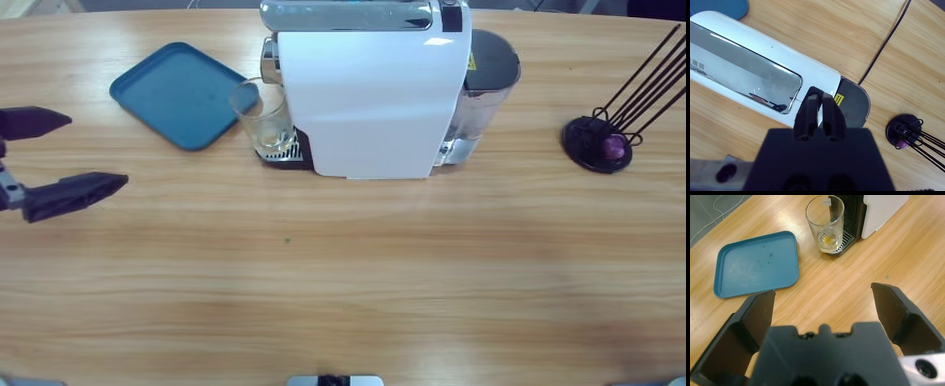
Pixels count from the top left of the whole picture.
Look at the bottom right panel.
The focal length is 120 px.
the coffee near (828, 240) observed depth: 0.262 metres
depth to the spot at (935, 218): 0.311 metres
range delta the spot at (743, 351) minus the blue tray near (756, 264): -0.281 metres
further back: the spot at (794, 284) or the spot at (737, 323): the spot at (794, 284)
